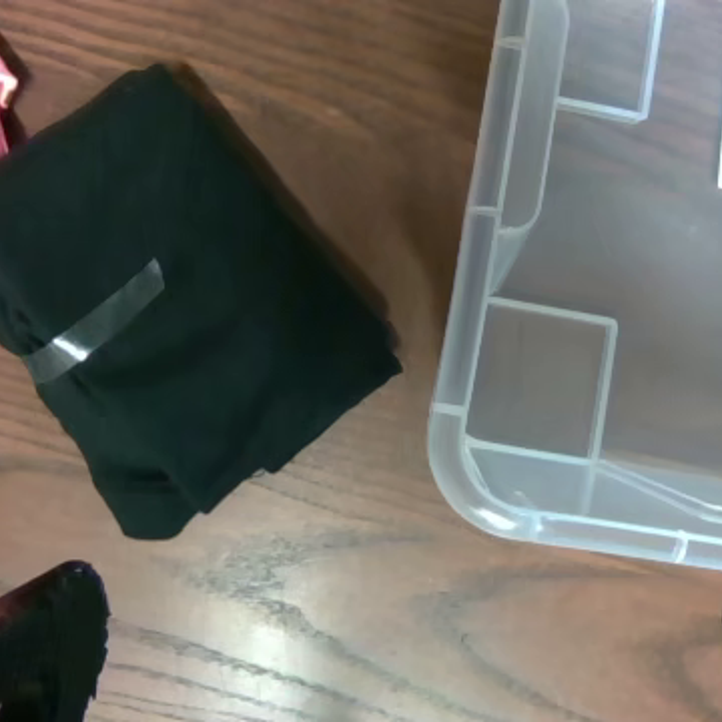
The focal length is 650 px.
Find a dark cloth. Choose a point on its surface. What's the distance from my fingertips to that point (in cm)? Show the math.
Where the fingertips would meet: at (395, 592), depth ≈ 9.5 cm
Dark cloth: at (251, 353), depth ≈ 26.7 cm
Forward = object depth - fingertip depth = 26.7 - 9.5 = 17.2 cm
Right of the fingertips ≈ -6.1 cm
Down from the fingertips ≈ -3.7 cm
Distance = sqrt(forward^2 + right^2 + down^2) = sqrt(17.2^2 + (-6.1)^2 + (-3.7)^2) = 18.6 cm
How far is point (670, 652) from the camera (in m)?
0.31
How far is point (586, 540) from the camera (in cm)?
19.7
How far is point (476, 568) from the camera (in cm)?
30.9
